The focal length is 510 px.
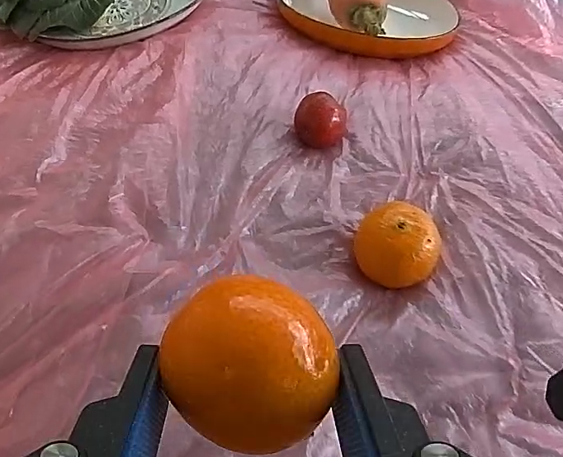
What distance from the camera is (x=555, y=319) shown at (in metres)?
0.242

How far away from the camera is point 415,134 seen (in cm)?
32.3

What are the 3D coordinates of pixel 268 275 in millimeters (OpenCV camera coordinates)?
(-6, 23, 248)

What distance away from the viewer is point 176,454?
18.6 cm

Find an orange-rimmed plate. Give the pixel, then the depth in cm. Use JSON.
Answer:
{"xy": [416, 14], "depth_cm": 44.3}

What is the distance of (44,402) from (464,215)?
0.241 metres

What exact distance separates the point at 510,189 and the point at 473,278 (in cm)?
7.8

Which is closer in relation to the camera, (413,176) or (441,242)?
(441,242)

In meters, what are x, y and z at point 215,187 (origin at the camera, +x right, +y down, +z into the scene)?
(-0.036, -0.023, 0.278)

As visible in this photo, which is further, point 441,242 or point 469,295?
point 441,242

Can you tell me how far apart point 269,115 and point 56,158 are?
0.447 ft

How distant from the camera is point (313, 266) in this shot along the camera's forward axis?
0.256m

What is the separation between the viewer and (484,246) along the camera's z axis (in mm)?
271

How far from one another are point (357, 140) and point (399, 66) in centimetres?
11.5

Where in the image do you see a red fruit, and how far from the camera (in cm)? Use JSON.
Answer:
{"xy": [319, 118], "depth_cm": 30.1}

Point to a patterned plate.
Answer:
(161, 2)

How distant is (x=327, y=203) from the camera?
283 millimetres

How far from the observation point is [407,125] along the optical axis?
0.329m

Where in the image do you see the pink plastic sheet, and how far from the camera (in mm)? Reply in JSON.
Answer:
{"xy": [45, 200], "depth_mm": 251}

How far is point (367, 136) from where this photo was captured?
0.320 meters

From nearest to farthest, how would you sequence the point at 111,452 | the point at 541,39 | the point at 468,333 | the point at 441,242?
1. the point at 111,452
2. the point at 468,333
3. the point at 441,242
4. the point at 541,39
